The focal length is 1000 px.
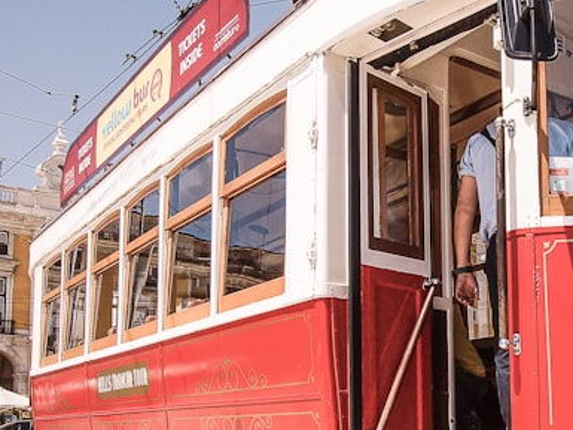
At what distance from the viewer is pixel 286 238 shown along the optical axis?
5.06 meters

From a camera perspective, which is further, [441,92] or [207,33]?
[207,33]

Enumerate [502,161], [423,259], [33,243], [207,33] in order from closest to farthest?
1. [502,161]
2. [423,259]
3. [207,33]
4. [33,243]

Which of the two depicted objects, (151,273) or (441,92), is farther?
(151,273)

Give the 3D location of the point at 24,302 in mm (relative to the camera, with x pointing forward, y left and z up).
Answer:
(47299, 11282, -3870)

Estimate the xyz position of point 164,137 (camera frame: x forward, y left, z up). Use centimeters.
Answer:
(709, 80, 53)

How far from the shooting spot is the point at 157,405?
693 centimetres

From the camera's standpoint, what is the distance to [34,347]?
11.3m

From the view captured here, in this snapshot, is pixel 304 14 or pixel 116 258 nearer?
pixel 304 14

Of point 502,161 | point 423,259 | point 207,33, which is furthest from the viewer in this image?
point 207,33

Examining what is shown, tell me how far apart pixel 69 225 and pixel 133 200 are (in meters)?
2.39

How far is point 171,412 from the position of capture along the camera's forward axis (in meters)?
6.62

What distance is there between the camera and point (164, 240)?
682cm

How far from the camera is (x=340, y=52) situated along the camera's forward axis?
4921 mm

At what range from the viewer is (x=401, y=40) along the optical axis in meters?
4.81

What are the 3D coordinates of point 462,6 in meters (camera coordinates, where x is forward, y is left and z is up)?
(4.45, -0.78, 0.94)

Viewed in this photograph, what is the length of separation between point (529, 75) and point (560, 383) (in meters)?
1.23

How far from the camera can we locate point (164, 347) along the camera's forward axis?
677cm

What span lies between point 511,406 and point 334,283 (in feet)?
3.74

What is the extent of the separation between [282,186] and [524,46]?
1.94 m

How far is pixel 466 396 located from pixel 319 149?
4.94ft

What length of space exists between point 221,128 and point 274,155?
81 centimetres

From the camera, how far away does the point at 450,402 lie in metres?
4.97
